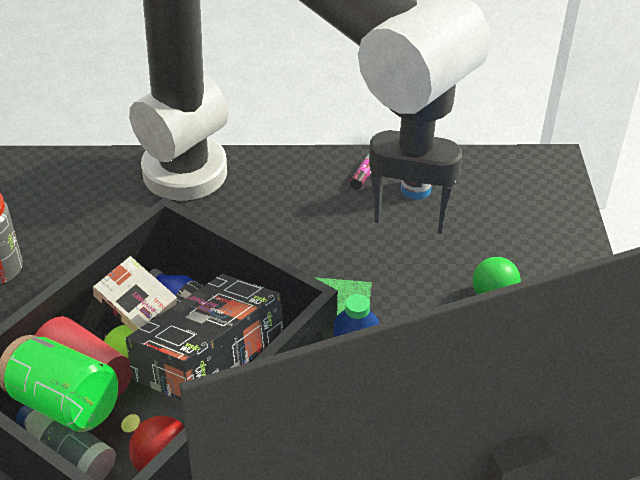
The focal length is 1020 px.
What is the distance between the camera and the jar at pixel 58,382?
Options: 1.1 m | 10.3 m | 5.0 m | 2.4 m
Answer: 1.1 m
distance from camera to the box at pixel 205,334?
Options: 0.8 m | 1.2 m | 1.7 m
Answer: 1.2 m
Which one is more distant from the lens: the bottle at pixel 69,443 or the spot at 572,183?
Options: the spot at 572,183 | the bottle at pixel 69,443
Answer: the spot at 572,183
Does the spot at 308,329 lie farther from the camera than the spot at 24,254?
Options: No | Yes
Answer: No
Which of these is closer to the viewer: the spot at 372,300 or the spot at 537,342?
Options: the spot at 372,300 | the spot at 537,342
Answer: the spot at 537,342
